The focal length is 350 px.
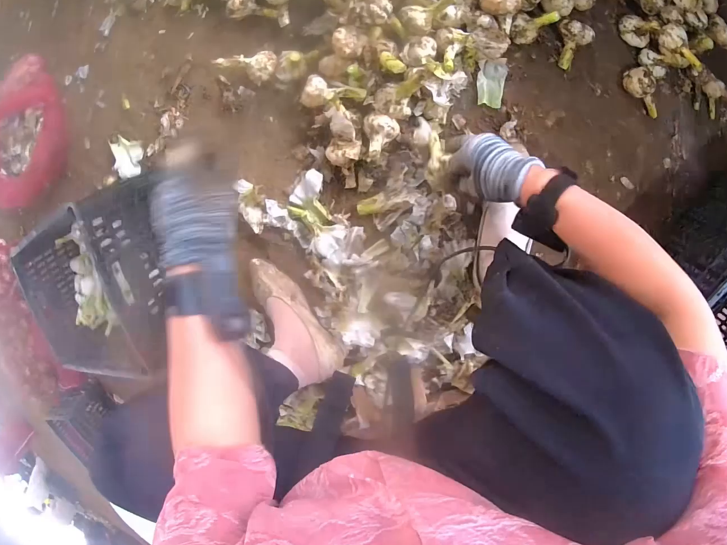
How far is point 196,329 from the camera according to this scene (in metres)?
0.270

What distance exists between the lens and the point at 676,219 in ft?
1.399

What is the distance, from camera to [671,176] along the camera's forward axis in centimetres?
40.3

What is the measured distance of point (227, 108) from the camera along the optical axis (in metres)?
0.471

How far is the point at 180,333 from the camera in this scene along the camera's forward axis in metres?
0.268

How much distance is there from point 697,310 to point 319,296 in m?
0.538

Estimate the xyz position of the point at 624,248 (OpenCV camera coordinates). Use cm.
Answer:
(23.5, -2.2, 25.0)

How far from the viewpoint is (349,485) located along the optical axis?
247 millimetres

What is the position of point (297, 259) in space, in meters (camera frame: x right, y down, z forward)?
(-0.107, -0.021, 0.552)

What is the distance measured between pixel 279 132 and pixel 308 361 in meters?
0.350

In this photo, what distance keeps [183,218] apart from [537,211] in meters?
0.337

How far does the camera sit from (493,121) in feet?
1.413

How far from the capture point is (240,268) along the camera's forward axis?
0.566 meters

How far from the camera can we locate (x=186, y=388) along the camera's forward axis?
0.268 m

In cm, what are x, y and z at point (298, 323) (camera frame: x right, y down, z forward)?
(-10.0, 7.7, 52.3)

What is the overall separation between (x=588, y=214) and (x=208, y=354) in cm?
36.9

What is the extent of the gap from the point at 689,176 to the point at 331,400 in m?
0.692
